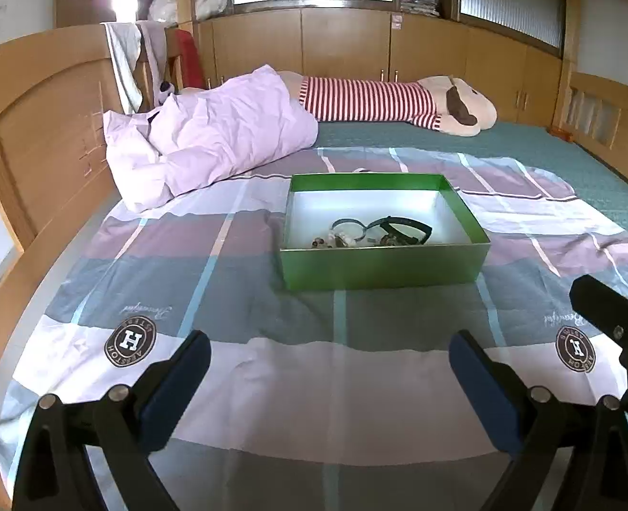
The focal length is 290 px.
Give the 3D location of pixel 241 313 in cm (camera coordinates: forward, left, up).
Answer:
(36.0, 9.2, -7.3)

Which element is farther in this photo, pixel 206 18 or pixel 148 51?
pixel 206 18

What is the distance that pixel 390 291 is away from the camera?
37.8 cm

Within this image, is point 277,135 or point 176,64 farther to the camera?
point 176,64

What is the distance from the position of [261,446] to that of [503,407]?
0.24 metres

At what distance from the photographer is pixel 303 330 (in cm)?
33.8

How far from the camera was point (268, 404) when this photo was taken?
268 mm

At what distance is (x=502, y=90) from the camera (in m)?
1.09

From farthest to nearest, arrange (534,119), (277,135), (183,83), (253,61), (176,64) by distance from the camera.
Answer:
(534,119)
(253,61)
(183,83)
(176,64)
(277,135)

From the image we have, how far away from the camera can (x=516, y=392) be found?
0.06 meters

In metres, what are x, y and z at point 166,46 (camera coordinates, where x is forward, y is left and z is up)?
(0.758, 0.543, 0.742)

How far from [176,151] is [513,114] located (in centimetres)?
157.0

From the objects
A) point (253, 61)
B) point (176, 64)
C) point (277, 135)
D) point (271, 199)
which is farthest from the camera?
point (253, 61)

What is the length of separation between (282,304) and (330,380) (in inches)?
4.74

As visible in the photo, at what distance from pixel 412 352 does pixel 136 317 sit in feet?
1.19

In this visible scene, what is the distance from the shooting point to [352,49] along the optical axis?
3.341 feet

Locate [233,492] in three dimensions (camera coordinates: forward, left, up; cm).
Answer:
(19.5, 7.6, -21.5)

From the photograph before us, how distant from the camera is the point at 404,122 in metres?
1.00

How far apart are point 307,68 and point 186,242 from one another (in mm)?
994

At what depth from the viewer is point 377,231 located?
477 millimetres

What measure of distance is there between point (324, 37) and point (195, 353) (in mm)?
1298

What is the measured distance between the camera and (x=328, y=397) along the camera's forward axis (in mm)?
274

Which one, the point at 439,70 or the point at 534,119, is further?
the point at 534,119
